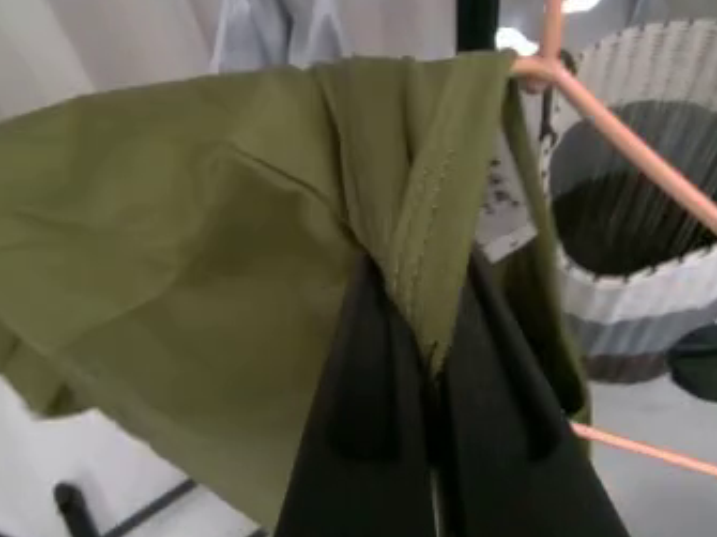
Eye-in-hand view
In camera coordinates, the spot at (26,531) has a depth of 45.2 inches.
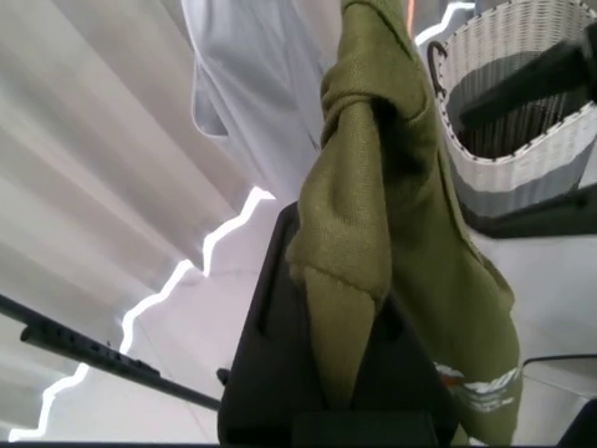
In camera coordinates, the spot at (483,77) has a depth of 44.0 inches.
